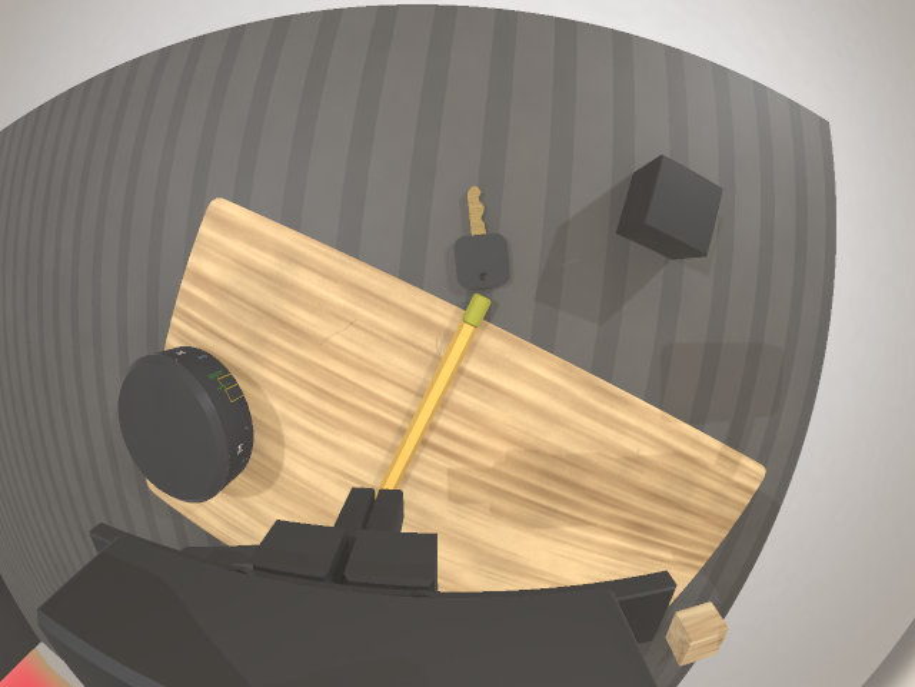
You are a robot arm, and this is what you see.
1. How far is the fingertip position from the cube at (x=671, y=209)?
The cube at (x=671, y=209) is located 6 inches from the end effector's fingertips.
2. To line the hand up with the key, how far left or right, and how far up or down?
To point right at the key, I need to shift 1 inch right and 3 inches up.
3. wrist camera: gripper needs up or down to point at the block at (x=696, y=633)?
In this camera frame, the fingers aim at the block at (x=696, y=633) once they move down.
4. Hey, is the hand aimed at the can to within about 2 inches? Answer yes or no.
No.
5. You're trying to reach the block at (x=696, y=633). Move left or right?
To bring the tool in line with the block at (x=696, y=633), nudge it right.
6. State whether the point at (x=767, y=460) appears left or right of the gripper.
To center on the point at (x=767, y=460), the arm must translate right.
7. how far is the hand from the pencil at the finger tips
The Euclidean distance from the gripper fingertips to the pencil is 3 inches.
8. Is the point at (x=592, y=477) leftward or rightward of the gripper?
Aligning the TCP with the point at (x=592, y=477) requires a shift to the right.
